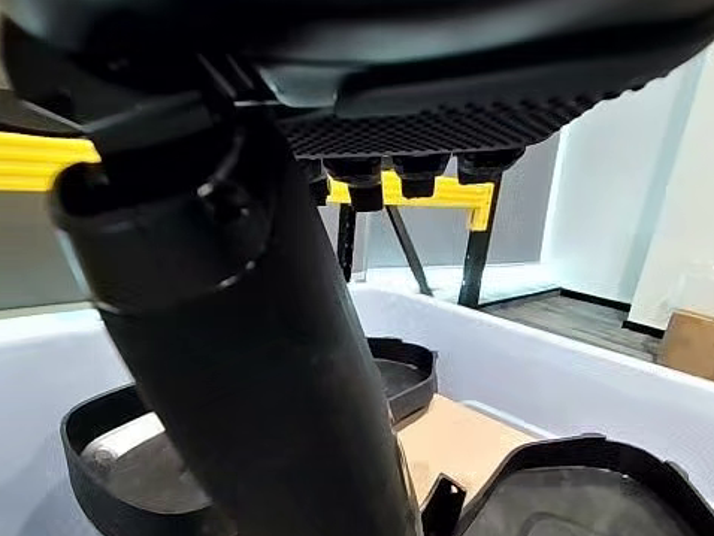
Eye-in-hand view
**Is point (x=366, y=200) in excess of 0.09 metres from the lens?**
yes

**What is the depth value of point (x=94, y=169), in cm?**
6.1 centimetres, roughly.

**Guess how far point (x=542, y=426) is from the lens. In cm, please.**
Roughly 34.3 centimetres.

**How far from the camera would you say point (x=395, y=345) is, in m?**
0.427 metres or so.

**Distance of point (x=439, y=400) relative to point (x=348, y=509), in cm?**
Best guess: 32.2 centimetres.

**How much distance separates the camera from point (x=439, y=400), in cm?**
38.2 centimetres from the camera.

